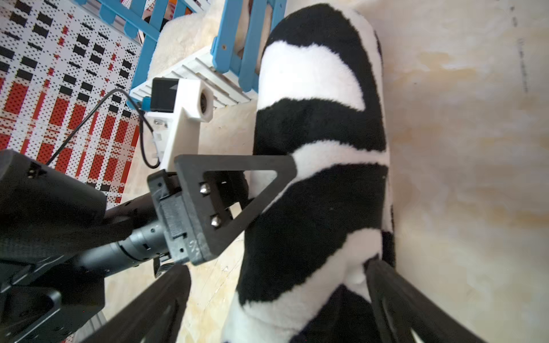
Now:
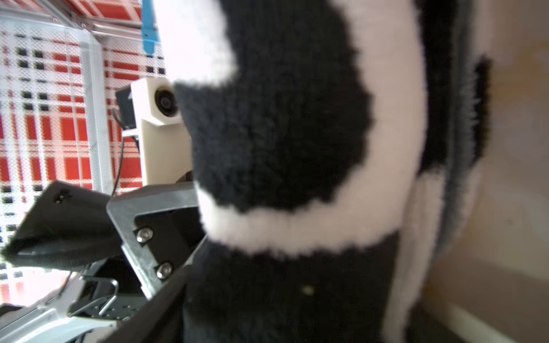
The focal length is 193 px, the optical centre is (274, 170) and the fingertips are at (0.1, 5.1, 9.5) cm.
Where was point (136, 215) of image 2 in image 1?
[206, 170]
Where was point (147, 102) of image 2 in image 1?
[196, 97]
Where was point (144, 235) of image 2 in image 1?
[207, 188]
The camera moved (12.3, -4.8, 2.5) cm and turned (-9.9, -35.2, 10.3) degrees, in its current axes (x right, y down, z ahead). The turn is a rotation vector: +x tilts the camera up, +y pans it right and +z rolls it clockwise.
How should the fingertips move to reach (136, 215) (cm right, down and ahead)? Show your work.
In image 1: (206, 170)
Lens distortion: small
Corrected for the turn = (206, 170) rotated by (9.9, 35.2, -10.3) degrees = (326, 137)
Disparity in x = 326 - 136 = 190 px
Pixels from centre = 326 - 274 = 52 px
Depth = (focal length · move right - pixels from centre · move ahead) / disparity = (193 · 12.3 - 52 · 2.5) / 190 = (2373.9 - 130) / 190 = 2243.9 / 190 = 11.8 cm
Right of the camera ≈ -8.5 cm
Down from the camera ≈ 2.6 cm
Offset = (right, down, depth) - fingertips = (-8.5, 2.6, 11.8) - (0.1, 5.1, 9.5) = (-8.6, -2.5, 2.3) cm
Would the fingertips close on that exact spot? no
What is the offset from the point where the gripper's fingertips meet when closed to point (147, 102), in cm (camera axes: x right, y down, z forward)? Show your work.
In image 1: (196, 97)
Lens distortion: small
Corrected for the turn = (196, 97) rotated by (9.9, 35.2, -10.3) degrees = (303, 67)
Disparity in x = 303 - 147 = 156 px
Pixels from centre = 303 - 274 = 29 px
Depth = (focal length · move right - pixels from centre · move ahead) / disparity = (193 · 12.3 - 29 · 2.5) / 156 = (2373.9 - 72.5) / 156 = 2301.4 / 156 = 14.8 cm
Right of the camera ≈ -9.8 cm
Down from the camera ≈ -4.8 cm
Offset = (right, down, depth) - fingertips = (-9.8, -4.8, 14.8) - (0.1, 5.1, 9.5) = (-9.9, -9.9, 5.3) cm
Would the fingertips close on that exact spot? no
